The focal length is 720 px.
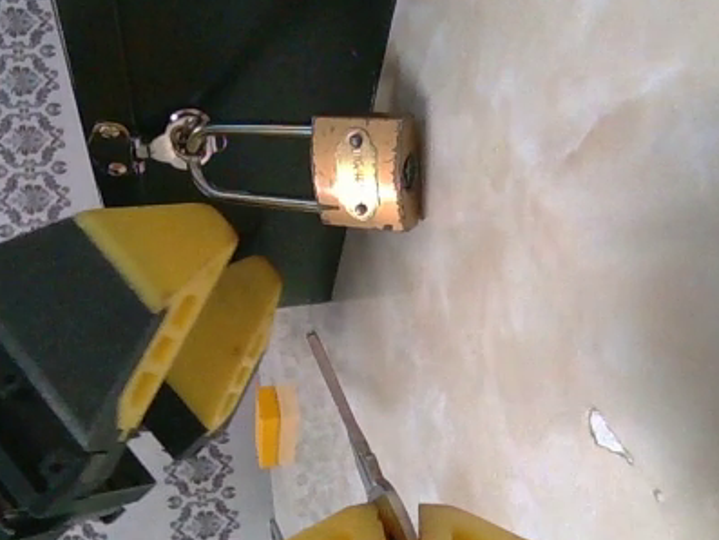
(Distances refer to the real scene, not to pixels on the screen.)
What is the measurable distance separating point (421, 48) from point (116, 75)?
79mm

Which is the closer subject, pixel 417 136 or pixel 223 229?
pixel 417 136

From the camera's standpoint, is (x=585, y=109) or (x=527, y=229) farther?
(x=527, y=229)

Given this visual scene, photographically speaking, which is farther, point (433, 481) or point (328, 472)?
point (328, 472)

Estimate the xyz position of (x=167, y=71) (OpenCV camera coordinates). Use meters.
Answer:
(-0.051, -0.053, 0.192)

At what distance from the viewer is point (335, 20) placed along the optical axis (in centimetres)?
19.3

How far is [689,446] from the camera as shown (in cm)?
9.3

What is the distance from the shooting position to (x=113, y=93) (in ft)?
0.635

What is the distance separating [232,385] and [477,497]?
108 millimetres

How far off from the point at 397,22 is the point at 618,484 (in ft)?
0.440

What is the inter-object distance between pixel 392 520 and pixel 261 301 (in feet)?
0.605

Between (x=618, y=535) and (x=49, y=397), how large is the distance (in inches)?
5.23

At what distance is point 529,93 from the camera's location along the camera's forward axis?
0.126 metres

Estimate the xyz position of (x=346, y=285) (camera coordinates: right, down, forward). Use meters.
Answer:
(-0.005, 0.006, 0.288)

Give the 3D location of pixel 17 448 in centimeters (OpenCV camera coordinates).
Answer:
(-8.6, 4.5, 18.1)

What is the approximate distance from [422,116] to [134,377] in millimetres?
99

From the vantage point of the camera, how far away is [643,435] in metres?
0.103

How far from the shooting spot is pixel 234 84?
201 mm

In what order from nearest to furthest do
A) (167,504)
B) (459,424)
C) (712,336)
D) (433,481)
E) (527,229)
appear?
(712,336) < (527,229) < (459,424) < (433,481) < (167,504)

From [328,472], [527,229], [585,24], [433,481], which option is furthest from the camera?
[328,472]

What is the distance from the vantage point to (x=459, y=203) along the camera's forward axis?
0.535 ft

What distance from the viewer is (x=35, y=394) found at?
182mm

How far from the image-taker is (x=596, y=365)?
113 mm
